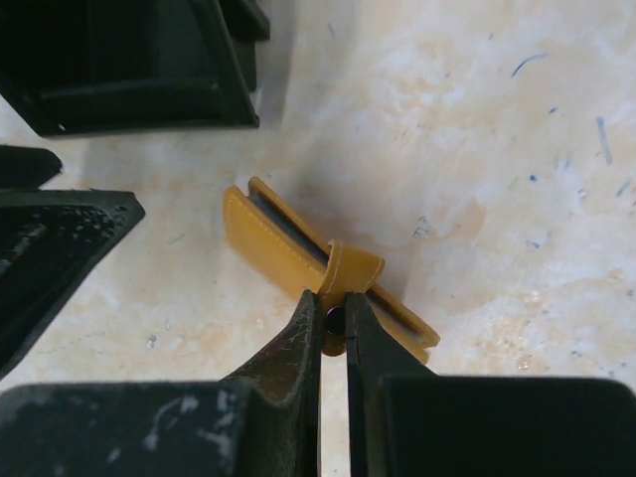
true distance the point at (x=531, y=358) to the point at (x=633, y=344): 51 mm
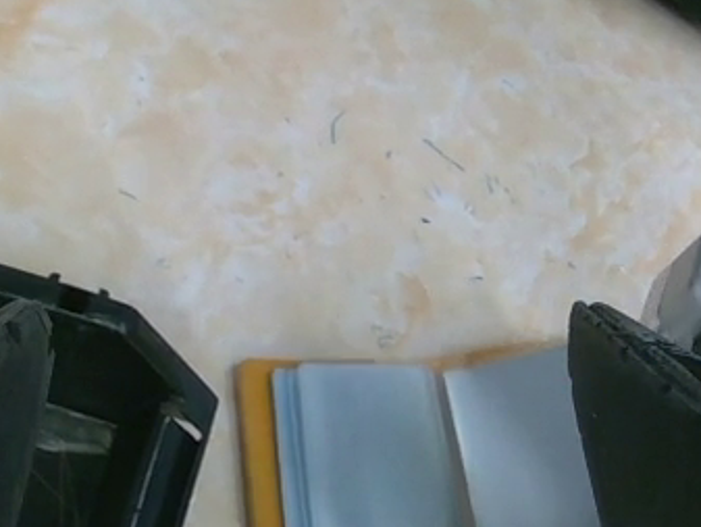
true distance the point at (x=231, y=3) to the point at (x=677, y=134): 256 mm
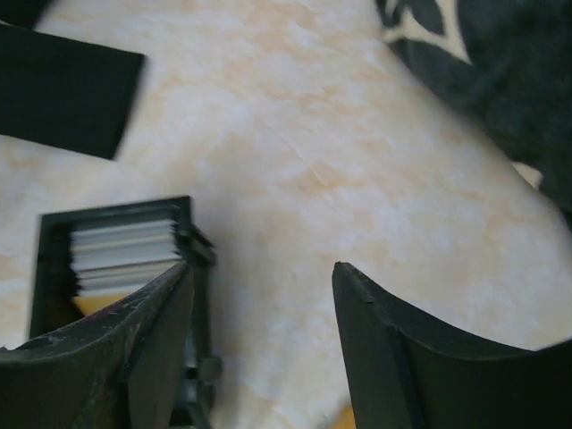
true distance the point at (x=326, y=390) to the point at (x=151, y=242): 181 mm
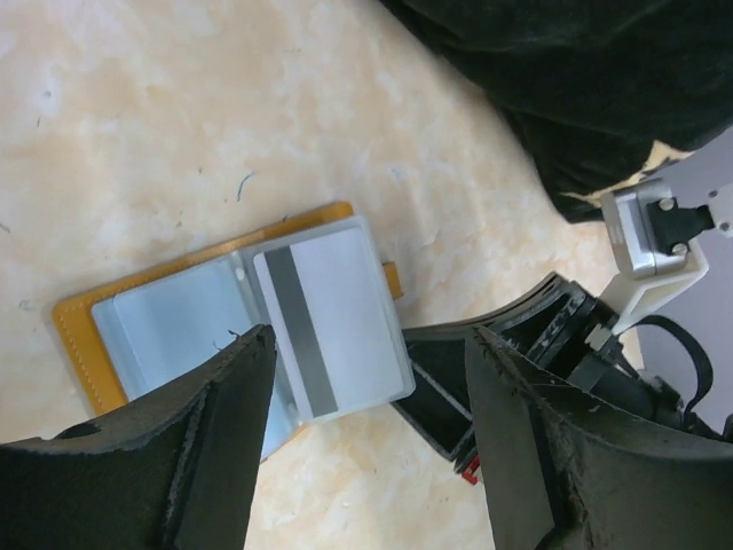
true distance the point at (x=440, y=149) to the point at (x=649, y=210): 169 mm
